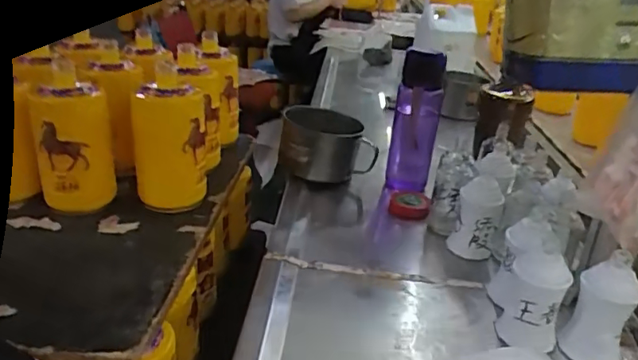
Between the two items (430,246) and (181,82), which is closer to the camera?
(181,82)

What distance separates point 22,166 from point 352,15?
1432 millimetres

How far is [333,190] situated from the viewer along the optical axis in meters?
0.883

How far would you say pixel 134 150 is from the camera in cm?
74.9

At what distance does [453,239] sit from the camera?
2.385ft

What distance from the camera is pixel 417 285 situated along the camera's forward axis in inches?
25.40

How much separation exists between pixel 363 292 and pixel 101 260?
0.289 metres

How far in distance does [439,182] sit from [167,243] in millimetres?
358

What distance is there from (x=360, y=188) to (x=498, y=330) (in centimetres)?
34.7

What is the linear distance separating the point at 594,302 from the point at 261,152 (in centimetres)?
156.0

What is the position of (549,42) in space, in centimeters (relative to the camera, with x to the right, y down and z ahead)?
(19.8, -11.8, 46.9)

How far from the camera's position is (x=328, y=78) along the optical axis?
173.0 cm

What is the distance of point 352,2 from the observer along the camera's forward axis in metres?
1.830

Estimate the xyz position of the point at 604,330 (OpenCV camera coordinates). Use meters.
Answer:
(0.287, 0.151, 0.546)

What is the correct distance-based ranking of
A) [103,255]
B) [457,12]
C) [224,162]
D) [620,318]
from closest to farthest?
[620,318], [103,255], [224,162], [457,12]

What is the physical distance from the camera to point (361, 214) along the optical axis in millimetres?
860

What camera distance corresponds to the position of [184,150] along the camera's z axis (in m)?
0.699

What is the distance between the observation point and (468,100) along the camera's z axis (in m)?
1.187

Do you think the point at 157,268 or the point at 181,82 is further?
the point at 181,82

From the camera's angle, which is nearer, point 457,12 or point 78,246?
point 78,246

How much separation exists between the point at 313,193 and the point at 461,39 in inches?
24.12

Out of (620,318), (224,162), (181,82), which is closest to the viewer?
(620,318)

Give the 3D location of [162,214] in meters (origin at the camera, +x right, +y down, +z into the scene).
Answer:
(-0.199, 0.044, 0.693)
